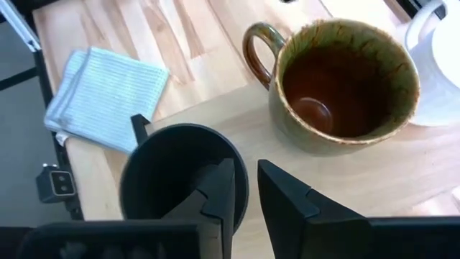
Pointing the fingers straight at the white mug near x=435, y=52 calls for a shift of 16.3 centimeters right and 4.7 centimeters up.
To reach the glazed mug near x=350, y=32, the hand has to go right.
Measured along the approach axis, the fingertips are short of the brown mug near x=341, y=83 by 13.8 centimeters.
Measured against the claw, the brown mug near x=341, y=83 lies right.
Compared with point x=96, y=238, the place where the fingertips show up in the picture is higher.
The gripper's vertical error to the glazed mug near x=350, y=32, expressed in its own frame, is 6.2 centimeters up.
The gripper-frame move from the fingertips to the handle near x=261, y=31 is 1.7 centimeters right, 6.4 centimeters up and 12.2 centimeters forward.
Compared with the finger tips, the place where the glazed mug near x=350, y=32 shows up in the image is higher.
